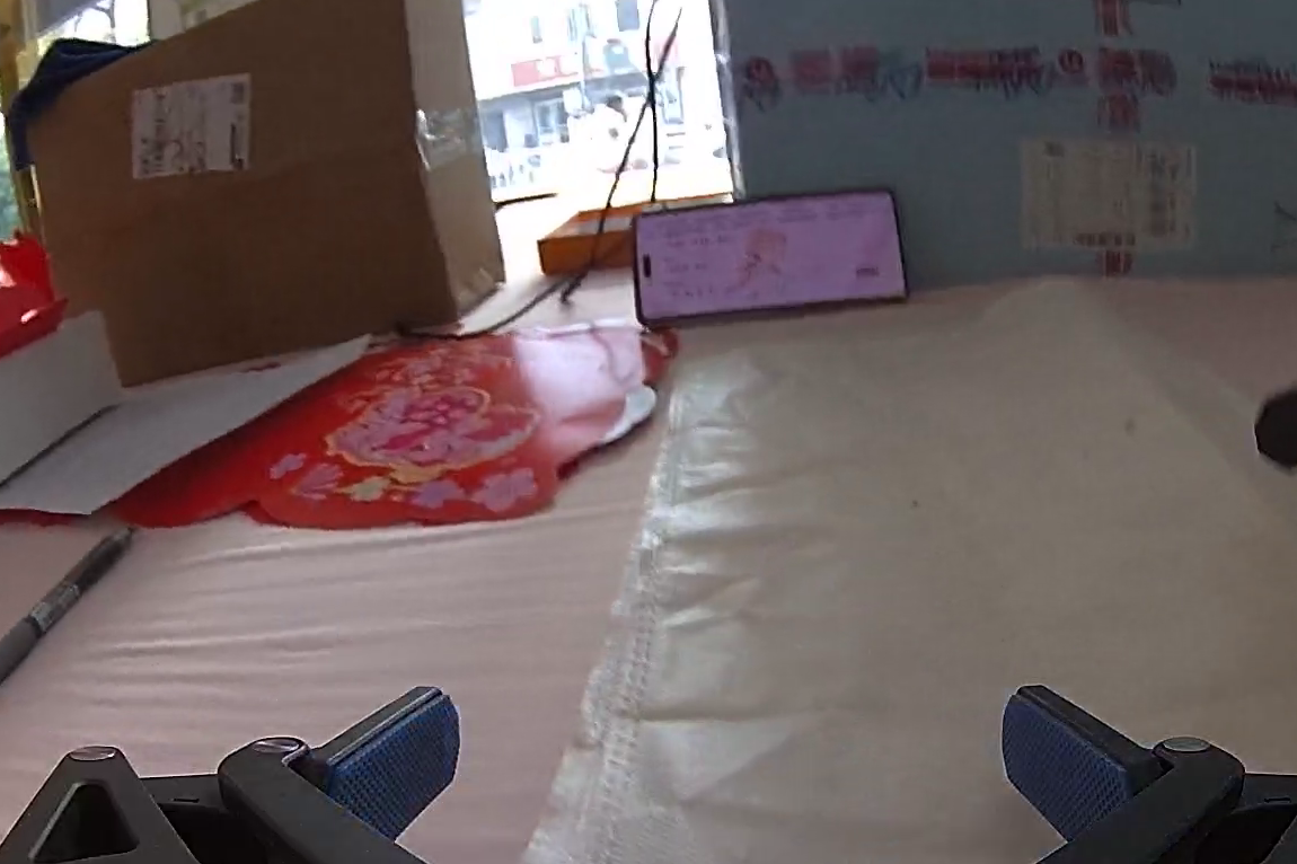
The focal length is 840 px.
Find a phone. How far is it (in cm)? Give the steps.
Pixel: (778, 253)
Opposite edges: (634, 268), (900, 242)
Size in the image = sqrt((900 - 634)^2 + (268 - 242)^2) = 267 px
Real size: about 16.2 cm
Distance = focal length * real size / size in the image = 840 * 16.2 / 267 = 51.0 cm
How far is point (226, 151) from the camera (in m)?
0.52
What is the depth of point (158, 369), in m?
0.61
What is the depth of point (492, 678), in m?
0.21
